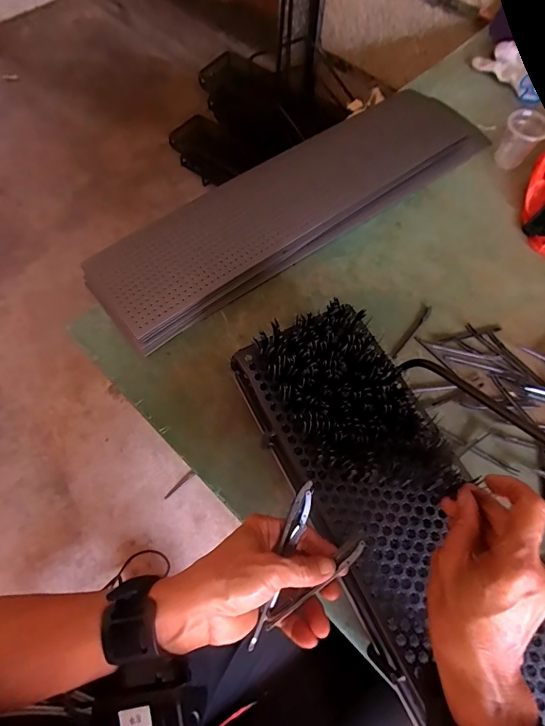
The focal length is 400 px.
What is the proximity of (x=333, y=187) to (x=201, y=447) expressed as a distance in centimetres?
40.4

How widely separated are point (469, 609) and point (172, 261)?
0.454 meters

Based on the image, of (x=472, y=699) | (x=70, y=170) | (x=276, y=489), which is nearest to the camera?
(x=472, y=699)

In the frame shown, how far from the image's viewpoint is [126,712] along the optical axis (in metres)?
0.252

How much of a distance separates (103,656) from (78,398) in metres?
0.895

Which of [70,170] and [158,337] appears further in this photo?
[70,170]

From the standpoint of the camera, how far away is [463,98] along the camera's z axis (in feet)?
2.436

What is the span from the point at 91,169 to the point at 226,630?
5.168 feet

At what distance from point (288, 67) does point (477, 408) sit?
3.959 ft

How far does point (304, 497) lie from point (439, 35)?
1.195m

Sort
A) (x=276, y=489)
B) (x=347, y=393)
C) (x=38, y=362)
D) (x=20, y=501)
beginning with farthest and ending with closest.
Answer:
(x=38, y=362), (x=20, y=501), (x=276, y=489), (x=347, y=393)

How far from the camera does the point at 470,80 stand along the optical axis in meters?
0.770

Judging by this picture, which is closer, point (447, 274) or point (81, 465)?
point (447, 274)

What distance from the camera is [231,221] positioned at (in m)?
0.536

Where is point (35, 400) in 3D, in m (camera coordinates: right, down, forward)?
(-0.608, 0.096, 1.026)

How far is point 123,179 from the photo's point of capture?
1.442m

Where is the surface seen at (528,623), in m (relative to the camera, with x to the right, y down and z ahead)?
(0.147, 0.150, 0.229)

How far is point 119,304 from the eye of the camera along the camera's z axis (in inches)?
19.22

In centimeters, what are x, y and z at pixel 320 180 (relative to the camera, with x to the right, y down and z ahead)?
(6.9, -26.1, 57.2)

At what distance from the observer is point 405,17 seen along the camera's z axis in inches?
39.99

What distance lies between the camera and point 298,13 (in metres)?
1.216

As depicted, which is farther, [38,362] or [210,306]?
[38,362]

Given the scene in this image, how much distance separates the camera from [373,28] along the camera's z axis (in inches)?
43.57
